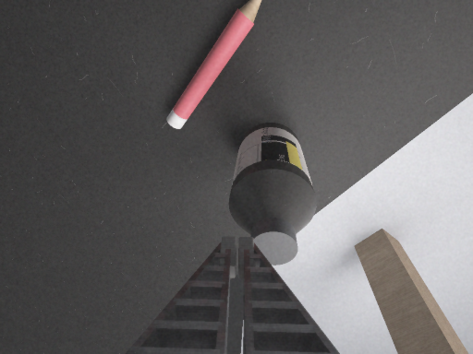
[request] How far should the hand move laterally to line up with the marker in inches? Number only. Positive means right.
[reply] -0.9
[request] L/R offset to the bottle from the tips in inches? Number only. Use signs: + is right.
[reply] +0.9
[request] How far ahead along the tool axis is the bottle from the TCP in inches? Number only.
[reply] 2.2
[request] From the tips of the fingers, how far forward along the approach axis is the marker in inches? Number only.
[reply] 6.0
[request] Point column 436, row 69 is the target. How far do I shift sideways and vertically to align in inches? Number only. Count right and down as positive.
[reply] +6.9, -2.4
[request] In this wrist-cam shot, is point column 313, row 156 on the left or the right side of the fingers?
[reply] right
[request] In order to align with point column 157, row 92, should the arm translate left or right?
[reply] left
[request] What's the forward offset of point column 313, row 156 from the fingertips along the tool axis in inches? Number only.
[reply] 6.5
